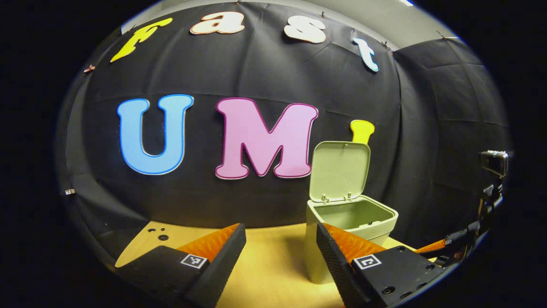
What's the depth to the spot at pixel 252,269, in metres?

0.357 m.

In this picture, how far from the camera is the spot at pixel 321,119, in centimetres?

54.4 cm.

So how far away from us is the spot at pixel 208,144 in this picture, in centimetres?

45.8 cm.

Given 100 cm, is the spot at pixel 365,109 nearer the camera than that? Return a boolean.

True

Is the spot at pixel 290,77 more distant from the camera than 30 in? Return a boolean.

False

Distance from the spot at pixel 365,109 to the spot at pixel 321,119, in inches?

10.8 in.

